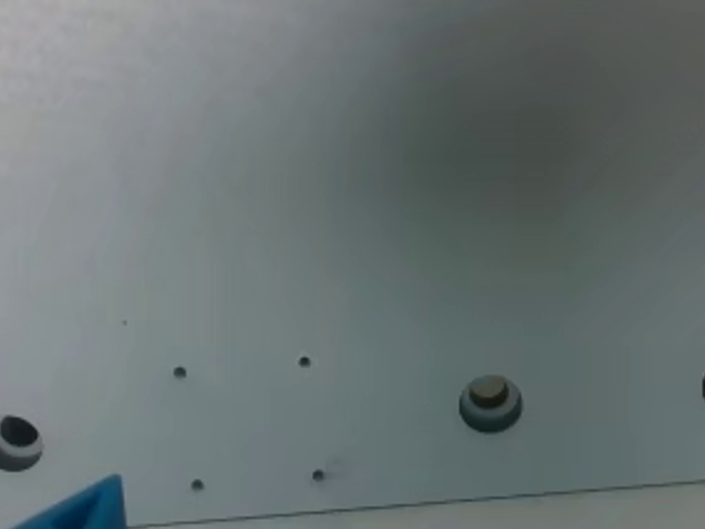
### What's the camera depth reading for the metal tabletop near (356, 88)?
48.0 centimetres.

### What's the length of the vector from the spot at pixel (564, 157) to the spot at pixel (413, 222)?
5.3 centimetres.

